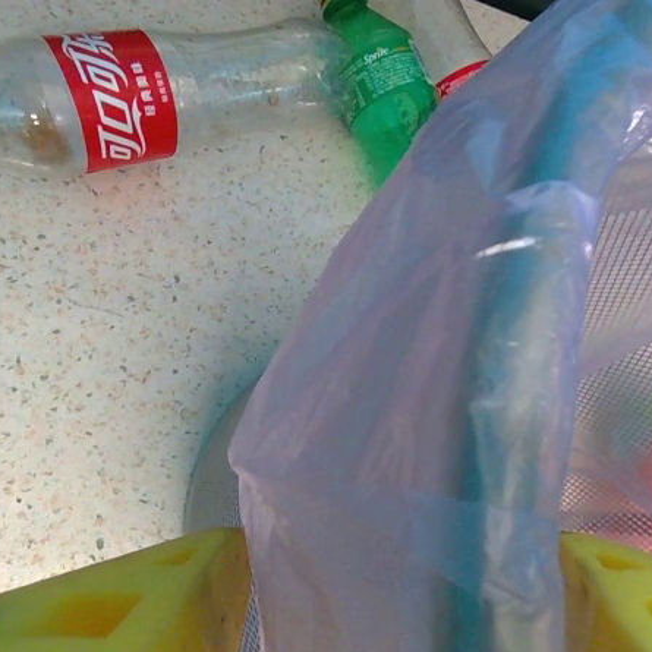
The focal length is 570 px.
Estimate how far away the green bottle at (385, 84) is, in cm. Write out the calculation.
Real span ≈ 5.1 cm
Edge pixels: (347, 93), (427, 75)
Span in the image = √((427 − 347)² + (93 − 75)²) = 82 px
Depth = focal length × real span / span in the image = 570 × 5.1 / 82 = 35.5 cm
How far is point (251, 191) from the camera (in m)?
0.35
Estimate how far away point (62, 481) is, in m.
0.27
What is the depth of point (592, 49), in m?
0.07
